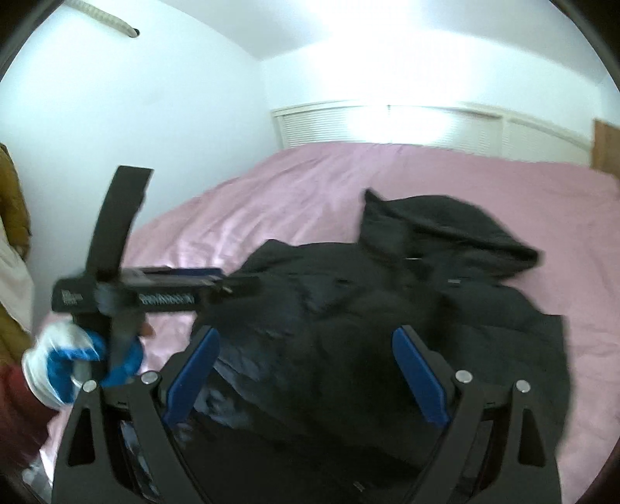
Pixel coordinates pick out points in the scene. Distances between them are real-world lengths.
direct distance the point at (225, 454)–the point at (253, 123):
1.613 m.
the point at (225, 454) distance from viewpoint:
0.157 m.
camera depth of the point at (423, 365):
0.076 m.
less depth (the point at (253, 123) vs the point at (169, 137)):
The point at (169, 137).
the point at (403, 98) depth value:
1.016 m.
